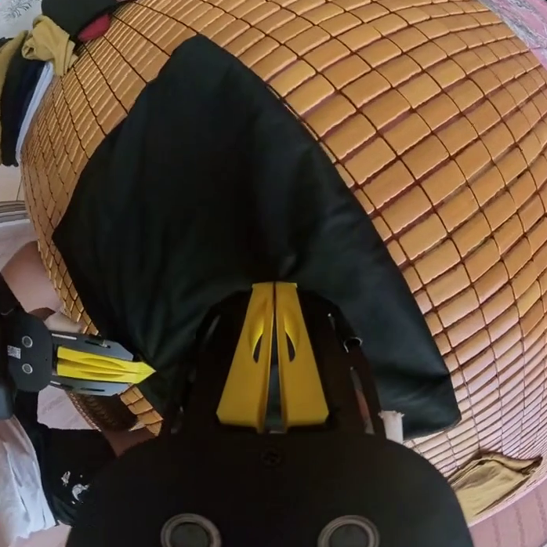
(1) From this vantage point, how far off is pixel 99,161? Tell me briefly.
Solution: Somewhere near 159 millimeters.
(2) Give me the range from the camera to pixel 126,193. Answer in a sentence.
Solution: I'd say 162 millimeters.
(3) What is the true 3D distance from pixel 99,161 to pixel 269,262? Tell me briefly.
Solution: 196 millimeters
